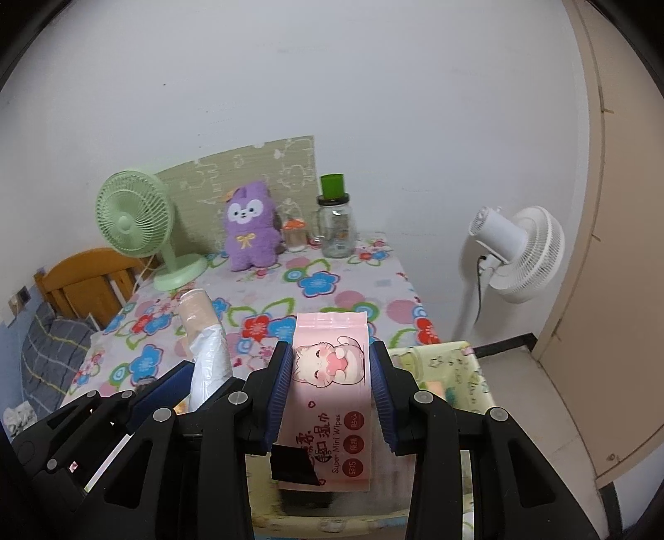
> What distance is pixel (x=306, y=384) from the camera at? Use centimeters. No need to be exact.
About 11 centimeters
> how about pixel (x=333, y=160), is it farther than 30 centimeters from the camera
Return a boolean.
True
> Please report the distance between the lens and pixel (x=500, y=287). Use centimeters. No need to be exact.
About 59 centimeters
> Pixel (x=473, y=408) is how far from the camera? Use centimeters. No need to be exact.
About 18 centimeters
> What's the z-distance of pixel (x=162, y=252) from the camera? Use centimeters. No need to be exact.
About 57 centimeters
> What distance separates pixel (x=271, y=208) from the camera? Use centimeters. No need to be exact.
About 60 centimeters
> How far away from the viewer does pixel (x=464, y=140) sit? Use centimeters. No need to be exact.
About 57 centimeters
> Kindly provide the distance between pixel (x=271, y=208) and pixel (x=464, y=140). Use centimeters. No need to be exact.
About 57 centimeters
